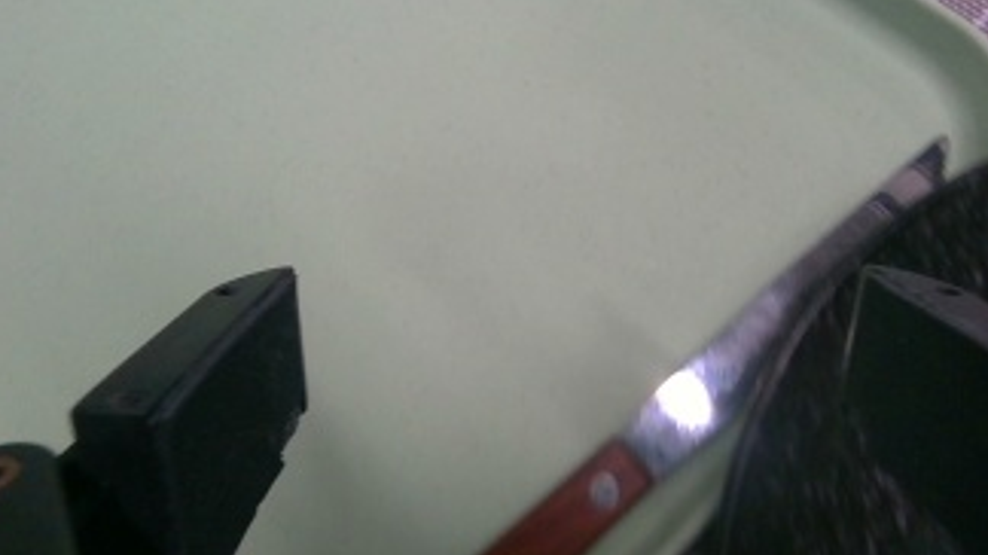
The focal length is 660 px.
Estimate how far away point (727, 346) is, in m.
0.150
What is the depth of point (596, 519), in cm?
14.0
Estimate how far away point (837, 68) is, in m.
0.169
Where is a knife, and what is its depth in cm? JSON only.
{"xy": [702, 401], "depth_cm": 14.6}
